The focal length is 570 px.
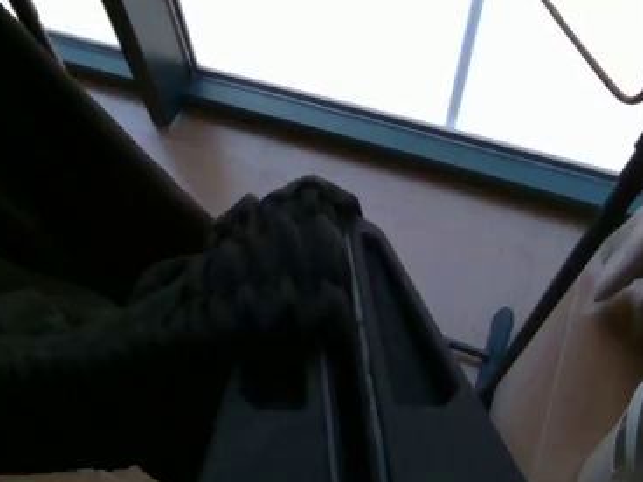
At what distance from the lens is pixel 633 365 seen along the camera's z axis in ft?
4.244

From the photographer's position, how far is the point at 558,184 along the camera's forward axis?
57.87 inches

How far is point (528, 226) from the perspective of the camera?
4.831ft

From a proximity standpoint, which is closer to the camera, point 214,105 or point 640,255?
point 640,255

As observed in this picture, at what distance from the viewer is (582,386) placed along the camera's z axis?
1.277 m

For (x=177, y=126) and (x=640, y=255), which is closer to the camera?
(x=640, y=255)

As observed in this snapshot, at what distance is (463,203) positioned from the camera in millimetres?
1516

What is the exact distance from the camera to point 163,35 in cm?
152.8

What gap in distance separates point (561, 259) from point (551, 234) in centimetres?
7.1

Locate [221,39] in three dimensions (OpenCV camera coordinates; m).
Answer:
(-0.293, -0.584, 1.647)

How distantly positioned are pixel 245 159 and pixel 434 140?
1.729ft

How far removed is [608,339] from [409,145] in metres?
0.676

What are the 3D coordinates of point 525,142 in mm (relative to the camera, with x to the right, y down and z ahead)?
(533, -259, 1543)

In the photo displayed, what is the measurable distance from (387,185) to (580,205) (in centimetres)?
48.0

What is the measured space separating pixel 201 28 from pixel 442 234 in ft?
2.964

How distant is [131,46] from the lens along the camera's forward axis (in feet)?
4.740

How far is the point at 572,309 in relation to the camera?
1.364 metres

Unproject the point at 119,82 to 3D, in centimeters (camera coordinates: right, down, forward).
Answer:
(-64.9, -50.7, 179.7)

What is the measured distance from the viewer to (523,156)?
1.526 meters

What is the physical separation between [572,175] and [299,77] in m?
0.782
